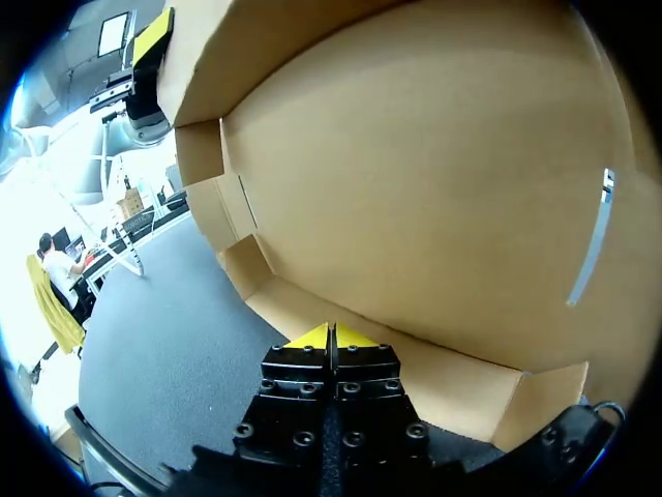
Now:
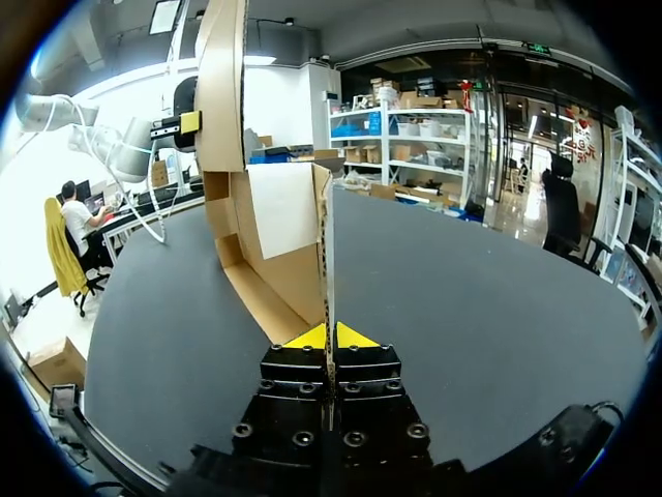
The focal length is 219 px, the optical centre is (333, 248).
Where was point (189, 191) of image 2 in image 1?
[168, 211]
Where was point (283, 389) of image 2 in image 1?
on the gripper
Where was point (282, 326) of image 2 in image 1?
[435, 387]
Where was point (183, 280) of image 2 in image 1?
[180, 334]
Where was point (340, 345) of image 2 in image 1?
on the gripper
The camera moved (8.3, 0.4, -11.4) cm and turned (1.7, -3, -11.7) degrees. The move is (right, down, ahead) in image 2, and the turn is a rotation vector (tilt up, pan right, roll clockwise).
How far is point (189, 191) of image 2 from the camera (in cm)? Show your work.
In image 1: (168, 211)
Lens distortion: too large to triangulate
Depth by eye ≈ 113.4 cm
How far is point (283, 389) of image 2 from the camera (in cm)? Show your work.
In image 1: it moves with the camera, so can't triangulate
Depth by eye ≈ 6.7 cm
